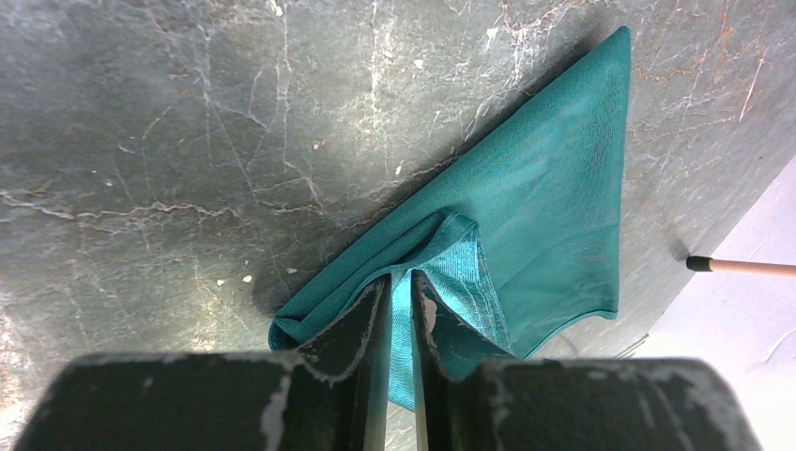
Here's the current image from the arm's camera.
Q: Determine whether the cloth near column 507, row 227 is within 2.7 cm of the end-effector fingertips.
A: Nope
